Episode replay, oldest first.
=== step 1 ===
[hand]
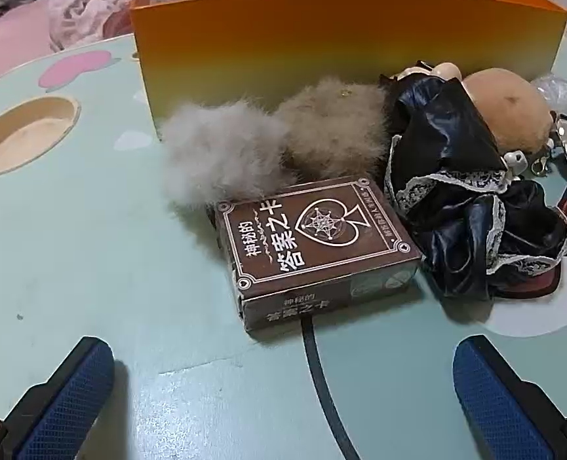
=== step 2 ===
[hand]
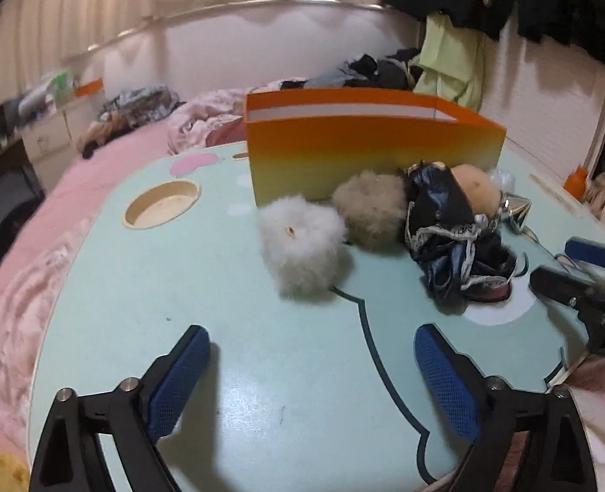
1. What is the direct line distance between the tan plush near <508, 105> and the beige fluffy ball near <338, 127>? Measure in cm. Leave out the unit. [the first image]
8.7
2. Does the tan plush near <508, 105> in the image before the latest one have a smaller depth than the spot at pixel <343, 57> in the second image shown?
yes
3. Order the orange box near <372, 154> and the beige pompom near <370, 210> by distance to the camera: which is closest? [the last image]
beige pompom
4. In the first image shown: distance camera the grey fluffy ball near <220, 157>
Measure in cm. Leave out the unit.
11.8
